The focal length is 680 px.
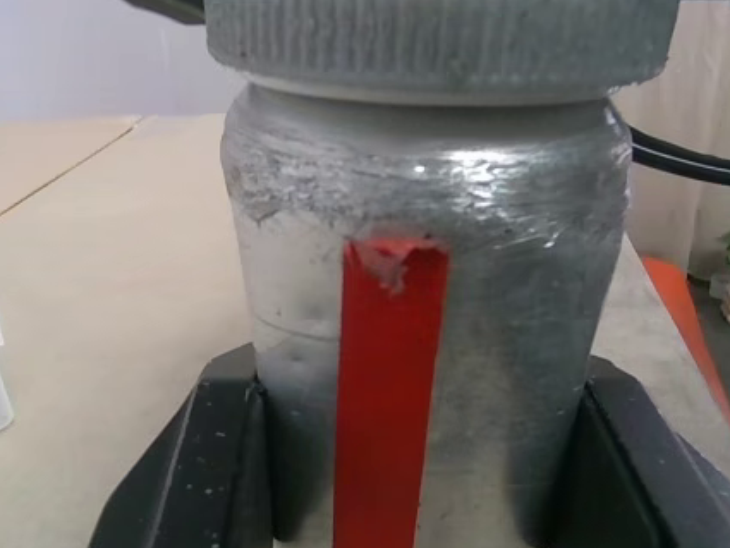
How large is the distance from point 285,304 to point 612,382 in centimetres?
3.9

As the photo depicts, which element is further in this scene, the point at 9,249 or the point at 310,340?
the point at 9,249

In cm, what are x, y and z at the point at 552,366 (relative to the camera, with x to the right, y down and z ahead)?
(1.9, 0.9, 6.9)

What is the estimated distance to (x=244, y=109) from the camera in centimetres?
6.9

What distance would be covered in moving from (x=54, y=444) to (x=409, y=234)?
0.653 ft

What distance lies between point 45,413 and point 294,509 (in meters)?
0.19

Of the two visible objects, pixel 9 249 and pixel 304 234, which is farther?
pixel 9 249

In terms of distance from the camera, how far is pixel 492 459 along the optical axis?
2.78 inches

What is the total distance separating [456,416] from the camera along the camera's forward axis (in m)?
0.07

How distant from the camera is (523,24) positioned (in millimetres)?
57

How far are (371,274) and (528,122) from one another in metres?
0.02

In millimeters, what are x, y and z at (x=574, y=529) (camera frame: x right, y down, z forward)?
(24, 30, 77)

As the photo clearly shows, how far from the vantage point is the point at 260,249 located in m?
0.07

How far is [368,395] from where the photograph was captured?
66 mm

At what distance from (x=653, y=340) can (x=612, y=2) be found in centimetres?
22.1

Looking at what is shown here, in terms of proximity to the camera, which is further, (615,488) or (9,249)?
(9,249)

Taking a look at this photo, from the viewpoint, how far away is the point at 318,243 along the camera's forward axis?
2.52 inches

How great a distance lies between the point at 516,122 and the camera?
2.44 inches

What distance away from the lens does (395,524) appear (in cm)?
7.2

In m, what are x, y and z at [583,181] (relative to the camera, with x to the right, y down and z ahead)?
(0.020, -0.008, 0.064)
